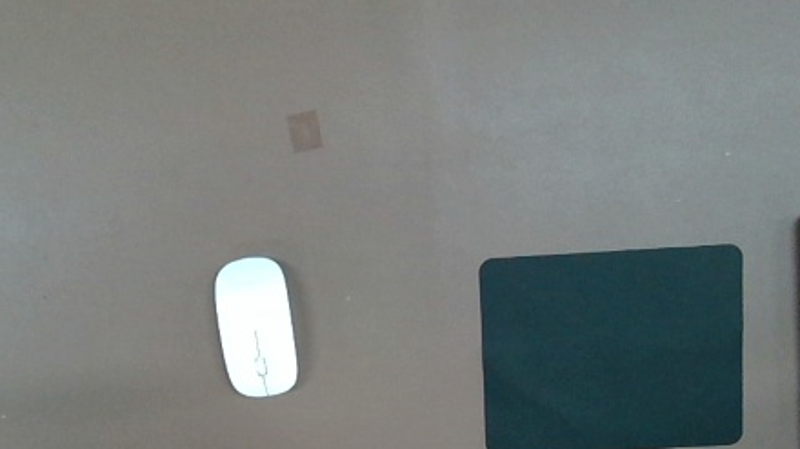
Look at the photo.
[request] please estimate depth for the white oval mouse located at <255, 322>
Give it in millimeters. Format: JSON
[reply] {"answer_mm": 560}
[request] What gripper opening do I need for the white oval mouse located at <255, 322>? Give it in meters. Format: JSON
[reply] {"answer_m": 0.057}
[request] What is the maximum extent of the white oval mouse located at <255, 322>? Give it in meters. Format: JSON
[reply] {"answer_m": 0.109}
